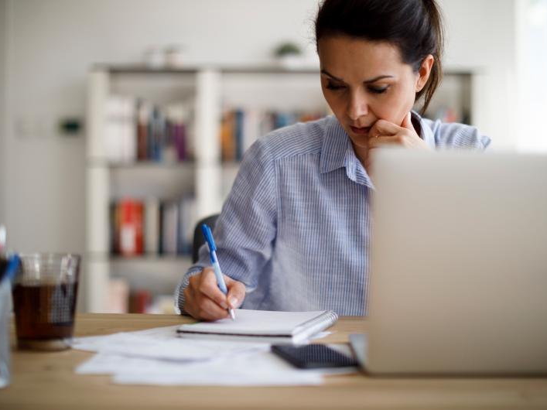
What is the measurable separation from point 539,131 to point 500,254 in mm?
3488

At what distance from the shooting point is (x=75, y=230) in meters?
4.33

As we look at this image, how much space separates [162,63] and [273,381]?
368 cm

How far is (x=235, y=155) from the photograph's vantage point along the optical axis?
13.5ft

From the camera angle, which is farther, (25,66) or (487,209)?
(25,66)

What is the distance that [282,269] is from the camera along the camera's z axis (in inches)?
61.9

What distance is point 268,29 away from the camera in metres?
4.34

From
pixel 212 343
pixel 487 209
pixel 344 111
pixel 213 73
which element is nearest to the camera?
pixel 487 209

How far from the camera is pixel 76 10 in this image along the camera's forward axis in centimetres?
435

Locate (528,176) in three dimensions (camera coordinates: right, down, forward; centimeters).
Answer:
(28, -3, 76)

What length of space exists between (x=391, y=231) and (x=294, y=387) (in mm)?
198

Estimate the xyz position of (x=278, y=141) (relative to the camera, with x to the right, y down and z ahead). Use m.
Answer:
(0.01, -0.15, 1.61)

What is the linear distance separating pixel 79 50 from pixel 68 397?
3.99 meters

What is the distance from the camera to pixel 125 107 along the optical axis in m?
4.04

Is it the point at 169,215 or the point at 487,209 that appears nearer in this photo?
the point at 487,209

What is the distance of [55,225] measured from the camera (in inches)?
171

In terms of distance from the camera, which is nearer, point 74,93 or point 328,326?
point 328,326

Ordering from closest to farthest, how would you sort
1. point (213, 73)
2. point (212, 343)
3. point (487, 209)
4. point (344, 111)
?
point (487, 209) < point (212, 343) < point (344, 111) < point (213, 73)

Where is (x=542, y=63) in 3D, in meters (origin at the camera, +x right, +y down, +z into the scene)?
(1.51, -0.79, 3.87)

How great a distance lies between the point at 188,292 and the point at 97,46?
3.50 metres

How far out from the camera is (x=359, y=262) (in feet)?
4.96

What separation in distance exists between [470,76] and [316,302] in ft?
9.95

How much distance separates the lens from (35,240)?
432 cm
